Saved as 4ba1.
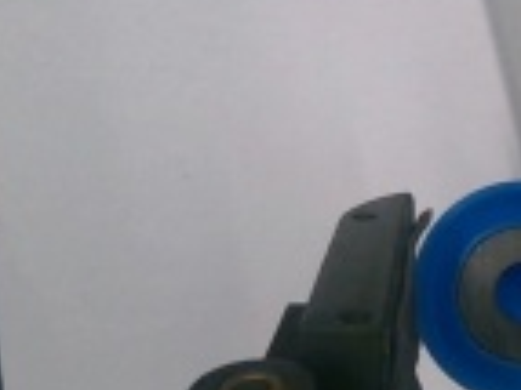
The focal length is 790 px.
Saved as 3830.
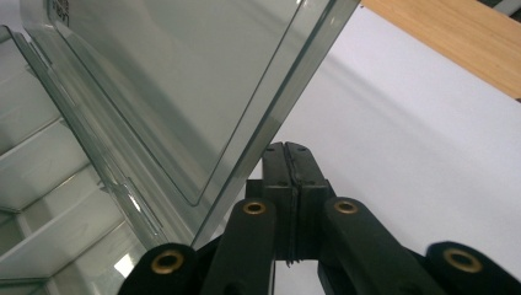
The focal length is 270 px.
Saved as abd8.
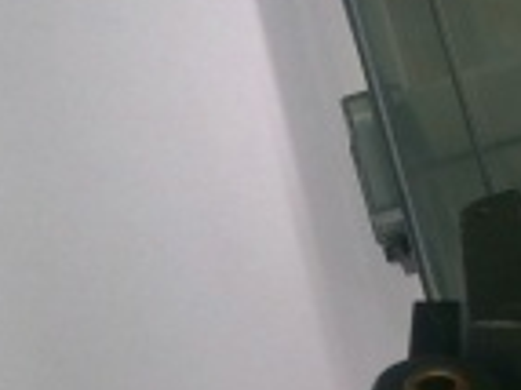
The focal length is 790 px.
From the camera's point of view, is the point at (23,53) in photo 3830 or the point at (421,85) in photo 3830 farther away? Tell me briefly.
The point at (421,85) in photo 3830 is farther.
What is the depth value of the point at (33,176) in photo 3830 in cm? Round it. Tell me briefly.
Maybe 15 cm.
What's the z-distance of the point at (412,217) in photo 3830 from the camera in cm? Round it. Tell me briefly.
I'd say 15 cm.
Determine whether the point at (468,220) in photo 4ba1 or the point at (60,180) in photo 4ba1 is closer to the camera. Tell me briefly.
Should be the point at (468,220) in photo 4ba1.
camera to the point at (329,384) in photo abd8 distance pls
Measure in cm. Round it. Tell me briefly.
I'd say 16 cm.
